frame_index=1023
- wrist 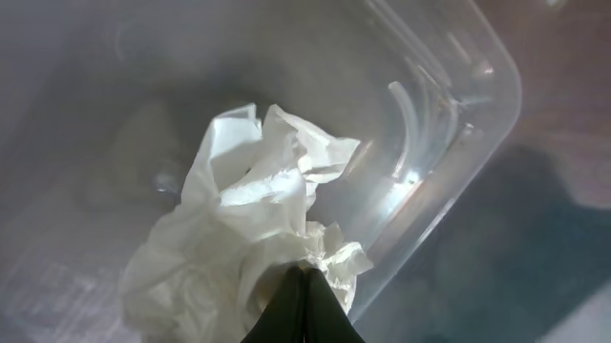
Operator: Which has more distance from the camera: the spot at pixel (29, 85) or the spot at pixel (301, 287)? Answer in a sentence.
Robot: The spot at pixel (29, 85) sits farther back.
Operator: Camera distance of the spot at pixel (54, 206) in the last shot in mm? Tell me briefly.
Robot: 116 millimeters.
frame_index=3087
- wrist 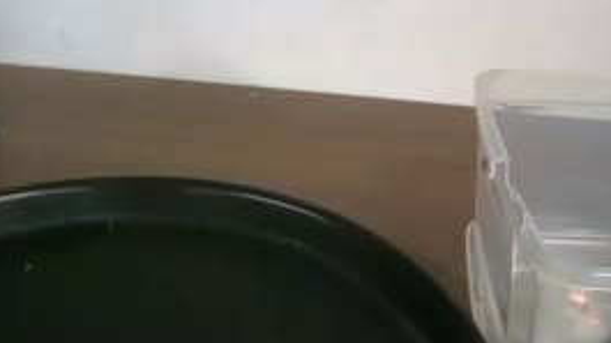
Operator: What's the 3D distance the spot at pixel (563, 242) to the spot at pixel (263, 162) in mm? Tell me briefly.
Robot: Around 213 millimeters.
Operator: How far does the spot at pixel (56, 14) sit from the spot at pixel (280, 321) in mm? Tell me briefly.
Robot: Looks like 402 millimeters.
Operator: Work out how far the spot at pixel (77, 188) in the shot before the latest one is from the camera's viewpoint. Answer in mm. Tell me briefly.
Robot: Around 116 millimeters.
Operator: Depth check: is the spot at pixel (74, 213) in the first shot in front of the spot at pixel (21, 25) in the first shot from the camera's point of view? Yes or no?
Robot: no
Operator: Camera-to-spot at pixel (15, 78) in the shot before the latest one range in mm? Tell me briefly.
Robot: 100 millimeters.
